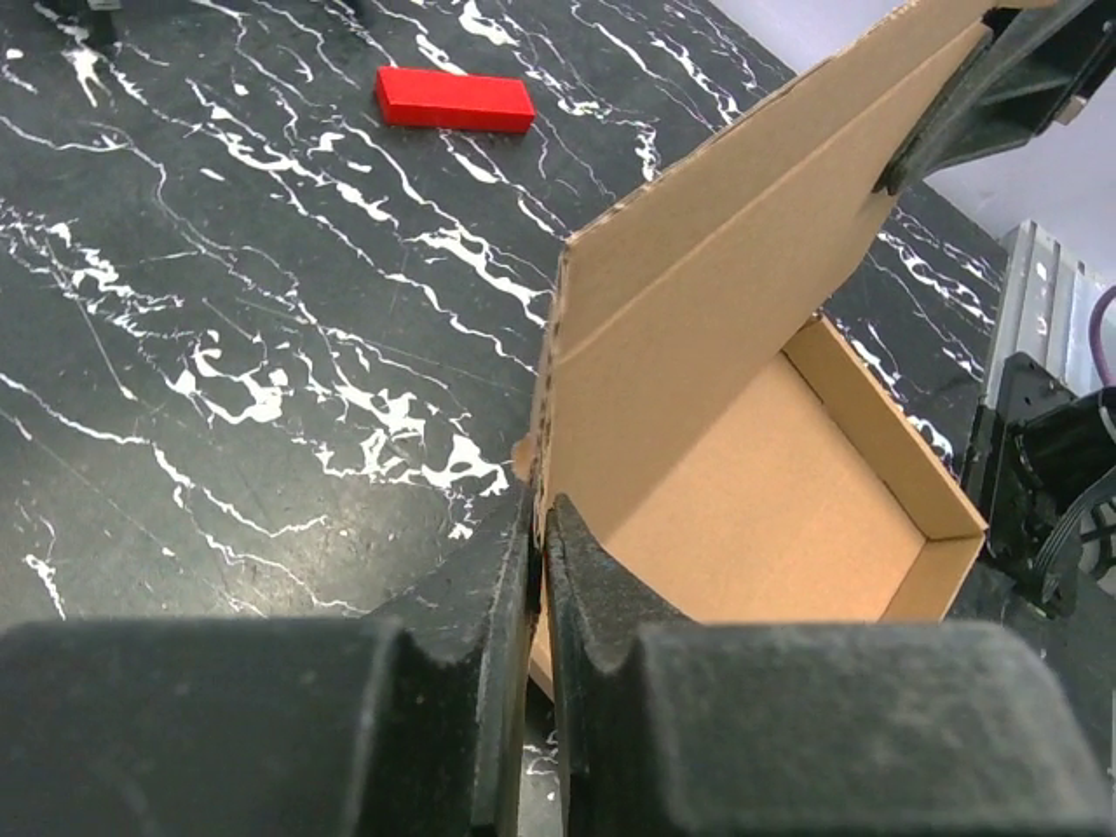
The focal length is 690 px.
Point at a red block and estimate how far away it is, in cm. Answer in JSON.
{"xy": [415, 96], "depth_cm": 36.0}
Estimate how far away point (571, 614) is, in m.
0.082
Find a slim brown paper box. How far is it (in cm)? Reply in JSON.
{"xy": [726, 445], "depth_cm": 30.6}
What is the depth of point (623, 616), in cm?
8.1
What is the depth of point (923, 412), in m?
0.434
